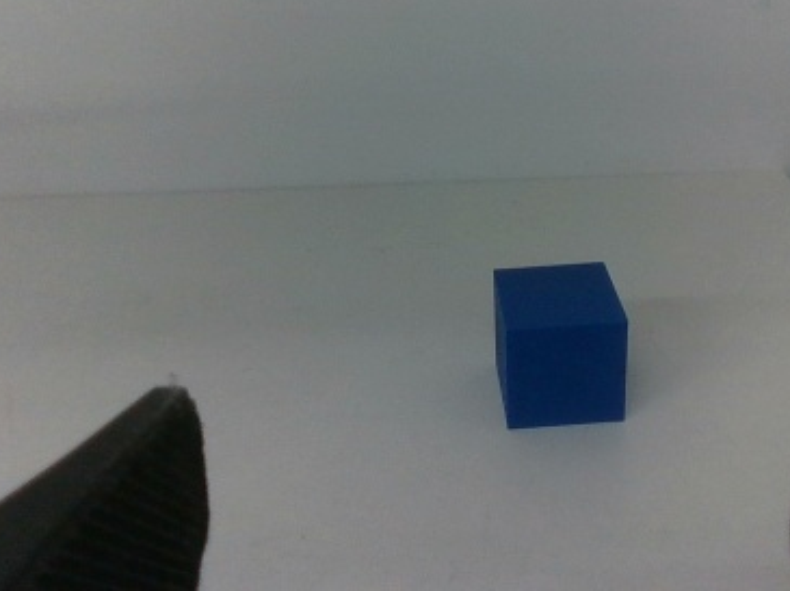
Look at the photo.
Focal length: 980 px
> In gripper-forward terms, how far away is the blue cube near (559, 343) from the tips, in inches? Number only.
9.8
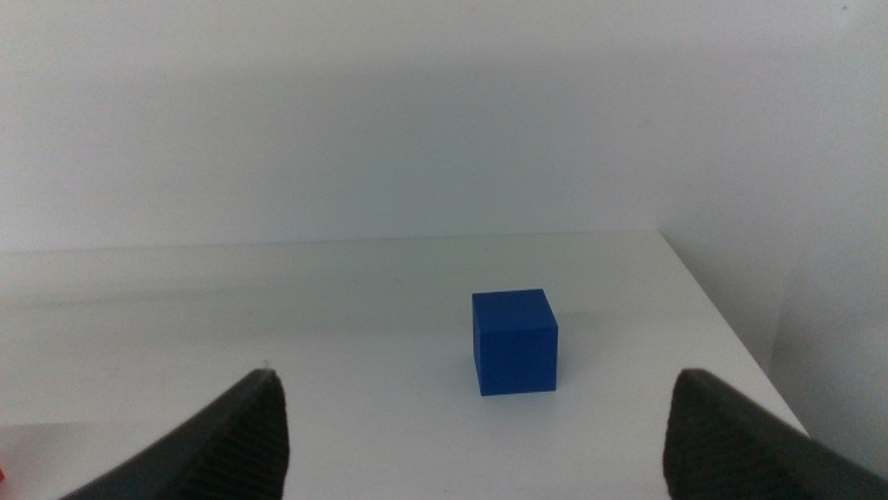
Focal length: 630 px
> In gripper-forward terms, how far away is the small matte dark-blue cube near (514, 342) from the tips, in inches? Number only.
9.8
